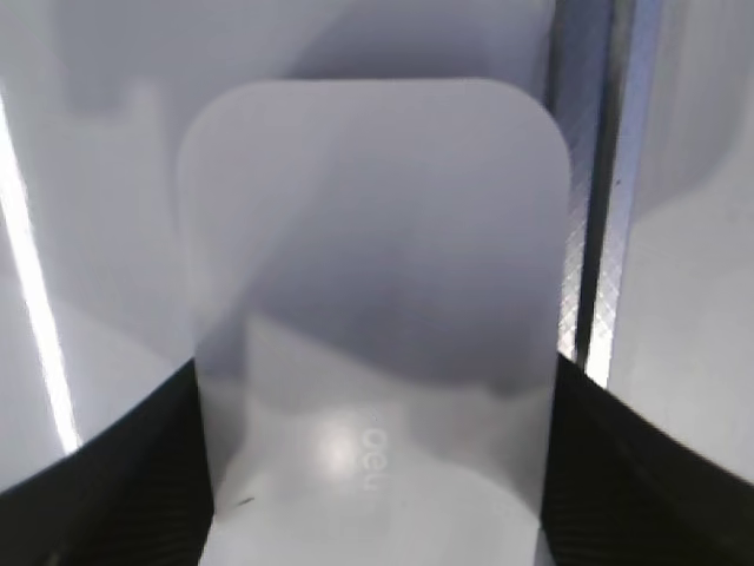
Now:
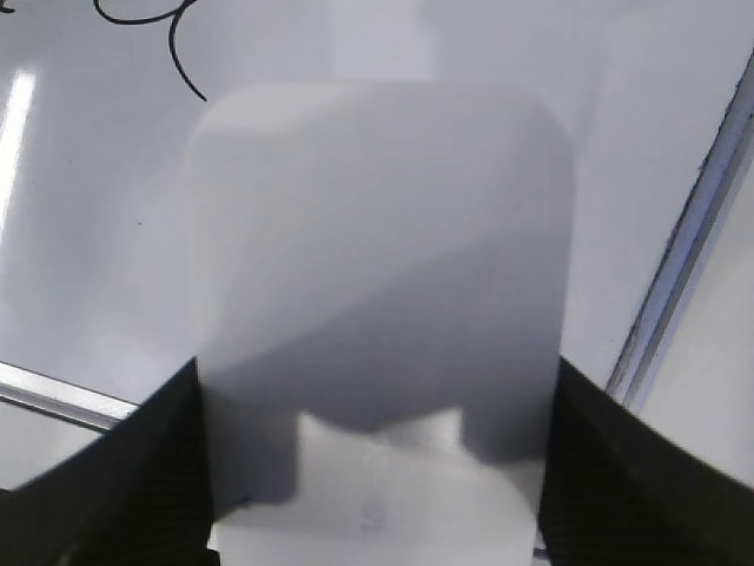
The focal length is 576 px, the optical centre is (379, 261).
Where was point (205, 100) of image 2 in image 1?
out of view
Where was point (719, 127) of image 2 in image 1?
out of view
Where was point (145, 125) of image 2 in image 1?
out of view
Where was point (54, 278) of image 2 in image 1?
out of view
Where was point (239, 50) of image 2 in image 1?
out of view
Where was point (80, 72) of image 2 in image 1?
out of view
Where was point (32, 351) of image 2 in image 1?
out of view
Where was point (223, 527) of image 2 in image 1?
moved
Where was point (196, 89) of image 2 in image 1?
out of view
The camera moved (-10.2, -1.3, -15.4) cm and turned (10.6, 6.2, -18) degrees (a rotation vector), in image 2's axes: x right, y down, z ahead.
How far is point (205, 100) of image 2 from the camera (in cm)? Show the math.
Match in image 1: out of view, so can't triangulate
Depth by eye ~ 27.3 cm
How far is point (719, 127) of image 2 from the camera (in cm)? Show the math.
Match in image 1: out of view, so can't triangulate
Depth by eye ~ 27.6 cm
